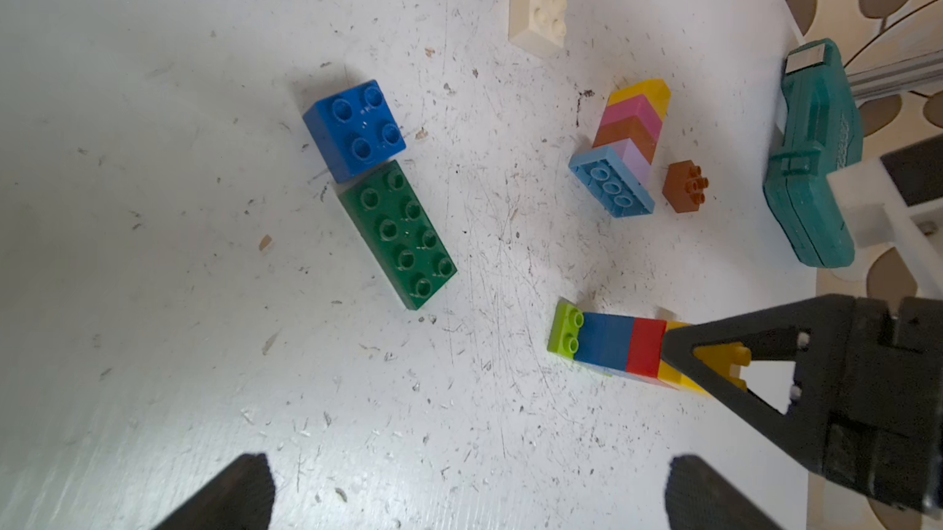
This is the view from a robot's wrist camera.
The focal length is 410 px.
**How far do the arm's fingertips sit from the blue square brick near x=351, y=123?**
13.8 cm

**Check whether the end effector's approach axis comes within 3 cm of the long green brick near x=383, y=207. (yes/no)**
no

**Along the approach axis, how far is the long green brick near x=383, y=207 ahead of the jaws?**
11.7 cm

